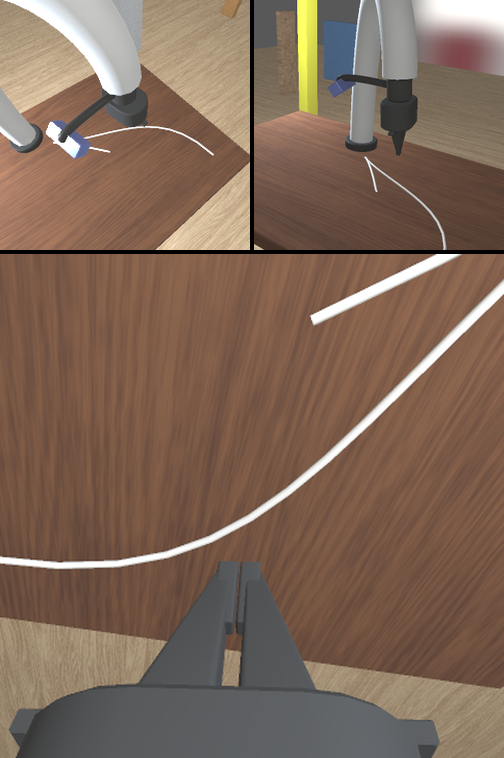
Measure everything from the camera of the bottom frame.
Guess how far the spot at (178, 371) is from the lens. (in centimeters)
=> 23.2 centimeters
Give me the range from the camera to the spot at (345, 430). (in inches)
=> 9.9 inches
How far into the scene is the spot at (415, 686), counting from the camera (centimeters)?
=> 165.8 centimeters
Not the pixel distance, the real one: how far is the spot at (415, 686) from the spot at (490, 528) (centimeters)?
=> 158.1 centimeters
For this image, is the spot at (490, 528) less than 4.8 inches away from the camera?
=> No
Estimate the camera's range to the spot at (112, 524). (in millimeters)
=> 303 millimeters
